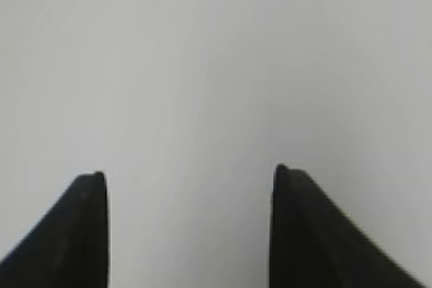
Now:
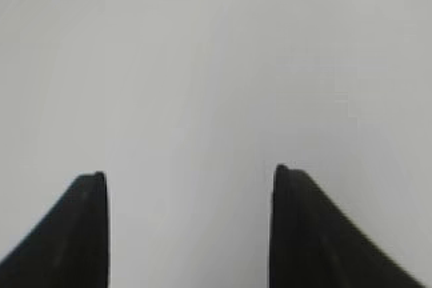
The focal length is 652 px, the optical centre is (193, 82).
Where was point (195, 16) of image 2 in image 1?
out of view
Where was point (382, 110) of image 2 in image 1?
[391, 57]
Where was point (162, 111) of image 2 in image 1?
[163, 56]
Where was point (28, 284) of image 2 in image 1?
on the gripper
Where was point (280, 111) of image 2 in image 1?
[286, 58]
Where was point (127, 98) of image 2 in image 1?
[127, 42]
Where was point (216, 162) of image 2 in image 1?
[219, 110]
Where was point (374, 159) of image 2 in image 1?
[381, 108]
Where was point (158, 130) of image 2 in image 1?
[158, 76]
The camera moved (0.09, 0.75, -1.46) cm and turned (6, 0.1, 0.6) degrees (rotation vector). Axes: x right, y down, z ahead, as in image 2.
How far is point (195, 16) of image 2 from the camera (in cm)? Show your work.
Same point in image 1: out of view, so can't triangulate
Depth by eye ~ 42.5 cm
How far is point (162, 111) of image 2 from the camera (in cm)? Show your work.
Same point in image 1: (163, 56)
Lens distortion: small
Corrected for the turn = (163, 56) rotated by (-6, -0.1, -0.6) degrees = (162, 125)
Disparity in y = 125 - 111 = 14 px
Pixels from centre = 125 - 82 = 43 px
Depth = (focal length * move down - pixels from centre * move ahead) / disparity = (652 * 0.75 - 43 * (-1.46)) / 14 = (489 - (-62.78)) / 14 = 551.78 / 14 = 39.4 cm
